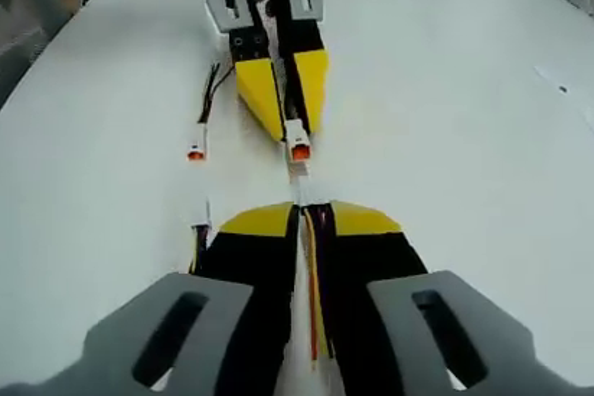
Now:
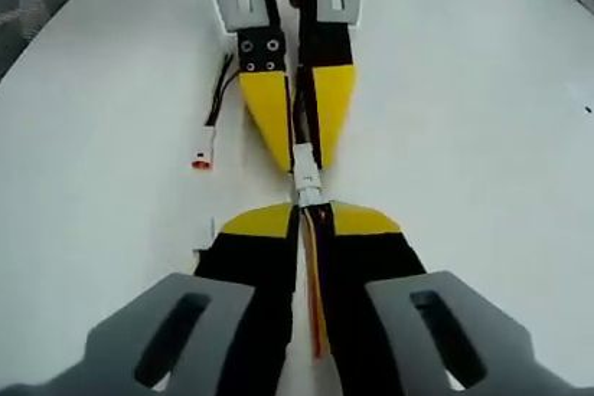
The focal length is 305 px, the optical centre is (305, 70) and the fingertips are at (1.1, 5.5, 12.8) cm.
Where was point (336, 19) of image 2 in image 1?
[307, 17]
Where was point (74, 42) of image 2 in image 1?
[73, 59]
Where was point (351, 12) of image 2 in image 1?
[317, 11]
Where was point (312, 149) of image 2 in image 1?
[301, 123]
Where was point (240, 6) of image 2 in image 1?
[228, 13]
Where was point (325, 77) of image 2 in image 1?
[304, 61]
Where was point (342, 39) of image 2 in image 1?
[313, 31]
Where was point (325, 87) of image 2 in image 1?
[305, 69]
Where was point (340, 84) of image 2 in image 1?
[317, 66]
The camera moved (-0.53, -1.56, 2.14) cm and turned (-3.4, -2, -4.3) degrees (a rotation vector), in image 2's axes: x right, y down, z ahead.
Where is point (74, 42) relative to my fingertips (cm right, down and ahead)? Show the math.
Same point in image 1: (73, 59)
Lens distortion: noticeable, but triangulation still works here
Corrected for the turn = (73, 59) rotated by (3.4, 2, 4.3) degrees = (90, 25)
Parallax in y = 25 - 42 = -17 px
Pixels from centre = 25 - 70 = -45 px
Depth = (focal length * move down - pixels from centre * move ahead) / parallax = (305 * (-1.56) - (-45) * 2.14) / (-17) = (-475.8 - (-96.3)) / (-17) = -379.5 / (-17) = 22.3 cm
Right of the camera ~ -21.5 cm
Down from the camera ~ -2.6 cm
From the fingertips = (right, down, depth) - fingertips = (-21.5, -2.6, 22.3) - (1.1, 5.5, 12.8) = (-22.6, -8.1, 9.5) cm
If I closed now, would that point be between the fingertips? no
